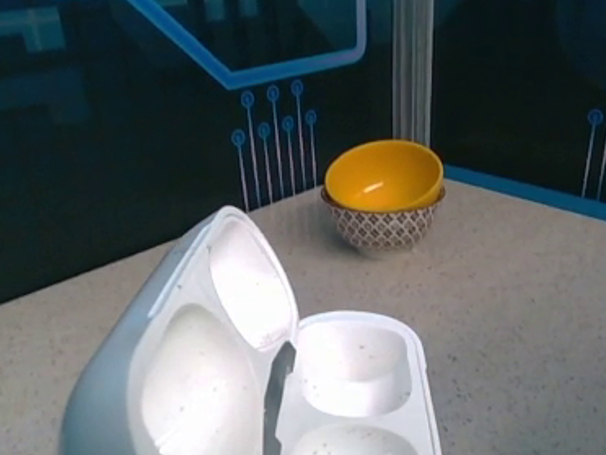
Input: What distance separates the spot at (456,449) from the camera? (in cm)
Output: 37.3 centimeters.
Input: I want to know how far the spot at (378,235) is from the camera. (in cm)
Output: 58.1 centimeters.
Input: Tell me the distance between the camera and the spot at (235,201). (in cm)
Output: 74.0 centimeters.
Input: The spot at (15,108) or the spot at (246,289), farther from camera?
Output: The spot at (15,108).
Input: Can you tell how far the spot at (228,201) is from the camera? (in cm)
Output: 73.3 centimeters.
Input: Can you tell how far the spot at (561,8) is from the camera? (in cm)
Output: 70.4 centimeters.
Input: Kindly provide the distance between the spot at (228,201) and the spot at (378,235). (in cm)
Output: 21.9 centimeters.
Input: Can you measure the spot at (456,449) to the spot at (561,8)? (in cm)
Output: 53.8 centimeters.
